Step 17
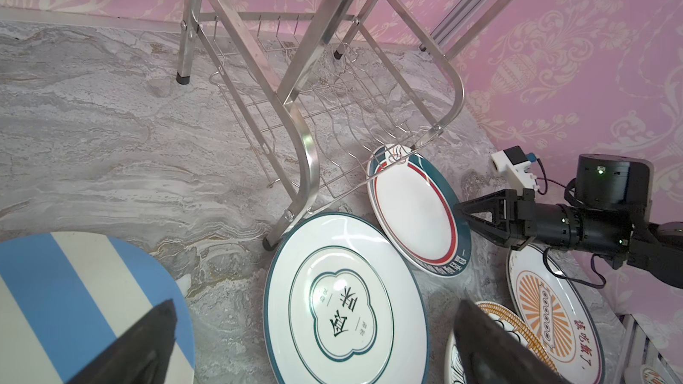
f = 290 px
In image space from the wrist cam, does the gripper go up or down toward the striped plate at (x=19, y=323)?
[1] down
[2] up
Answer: 1
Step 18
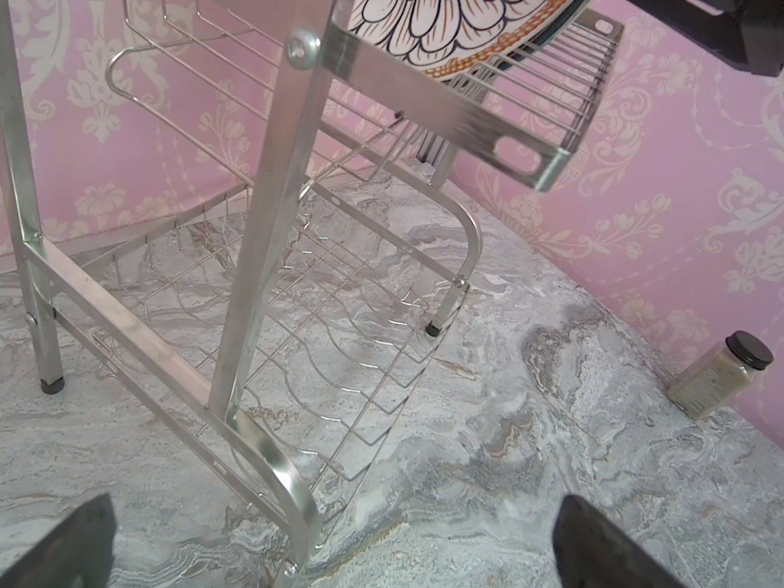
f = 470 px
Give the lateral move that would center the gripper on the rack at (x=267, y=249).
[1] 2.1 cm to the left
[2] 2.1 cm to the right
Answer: 1
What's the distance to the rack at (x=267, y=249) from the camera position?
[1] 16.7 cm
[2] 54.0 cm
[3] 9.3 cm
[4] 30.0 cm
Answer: 1
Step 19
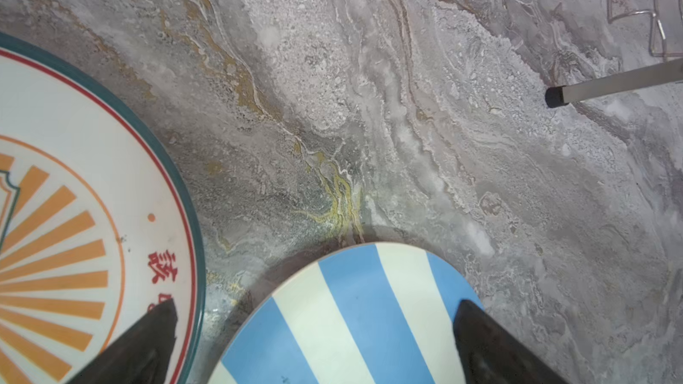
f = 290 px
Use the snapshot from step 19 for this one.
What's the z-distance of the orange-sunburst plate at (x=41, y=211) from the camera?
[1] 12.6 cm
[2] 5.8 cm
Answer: 1
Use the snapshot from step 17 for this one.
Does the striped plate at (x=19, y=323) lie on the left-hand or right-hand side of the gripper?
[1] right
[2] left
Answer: 2
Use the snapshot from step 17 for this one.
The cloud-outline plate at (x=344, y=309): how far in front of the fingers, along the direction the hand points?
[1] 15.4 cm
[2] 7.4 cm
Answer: 1
